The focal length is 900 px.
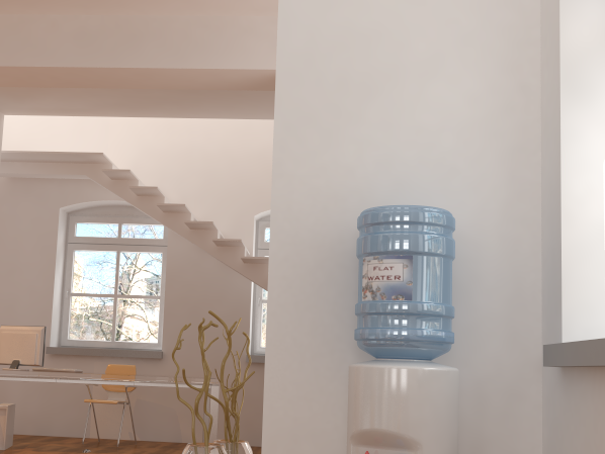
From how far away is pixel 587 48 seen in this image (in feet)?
11.7

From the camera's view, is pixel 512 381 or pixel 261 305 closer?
pixel 512 381

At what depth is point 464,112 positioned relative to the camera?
386 cm

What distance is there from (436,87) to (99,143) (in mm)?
7240

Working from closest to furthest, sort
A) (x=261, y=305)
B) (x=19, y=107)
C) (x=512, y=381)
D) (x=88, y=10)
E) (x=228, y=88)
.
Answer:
(x=512, y=381) < (x=88, y=10) < (x=228, y=88) < (x=19, y=107) < (x=261, y=305)

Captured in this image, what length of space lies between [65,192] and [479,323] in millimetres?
7579

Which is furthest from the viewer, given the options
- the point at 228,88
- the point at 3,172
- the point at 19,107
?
the point at 3,172

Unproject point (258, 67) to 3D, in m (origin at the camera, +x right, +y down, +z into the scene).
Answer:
(-0.32, -1.15, 6.47)

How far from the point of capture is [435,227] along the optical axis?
3376mm

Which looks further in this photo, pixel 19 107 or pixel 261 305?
pixel 261 305

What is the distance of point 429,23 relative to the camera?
3.93m

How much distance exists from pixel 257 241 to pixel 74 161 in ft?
7.70

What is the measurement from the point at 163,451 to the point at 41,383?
6.72 ft

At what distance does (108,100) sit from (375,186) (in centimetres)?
544

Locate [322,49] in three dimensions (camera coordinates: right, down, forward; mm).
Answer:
(83, -771, 3916)

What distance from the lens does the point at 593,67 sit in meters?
3.56

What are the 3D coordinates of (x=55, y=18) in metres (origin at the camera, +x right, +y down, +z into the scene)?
(-1.83, -1.54, 6.55)

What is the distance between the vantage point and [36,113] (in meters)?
9.20

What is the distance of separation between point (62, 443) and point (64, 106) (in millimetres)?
3478

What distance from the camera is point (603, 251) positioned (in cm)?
345

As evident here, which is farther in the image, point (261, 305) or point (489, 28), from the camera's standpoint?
point (261, 305)

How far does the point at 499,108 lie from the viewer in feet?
12.7

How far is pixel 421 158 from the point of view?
12.6 feet
